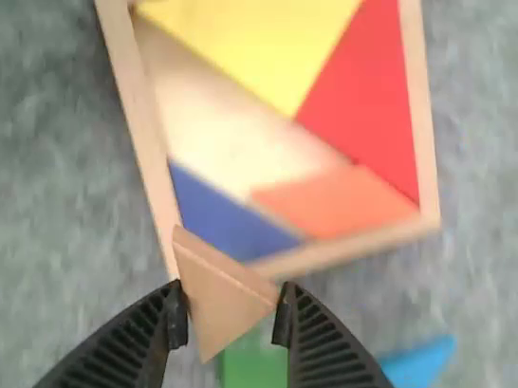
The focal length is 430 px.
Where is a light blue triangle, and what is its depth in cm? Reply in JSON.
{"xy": [414, 369], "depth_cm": 20.3}
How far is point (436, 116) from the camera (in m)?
0.188
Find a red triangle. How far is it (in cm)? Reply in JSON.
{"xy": [357, 108], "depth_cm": 17.0}
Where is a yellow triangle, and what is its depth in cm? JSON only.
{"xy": [274, 45], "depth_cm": 15.8}
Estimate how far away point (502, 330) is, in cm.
21.9
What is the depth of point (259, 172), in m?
0.174
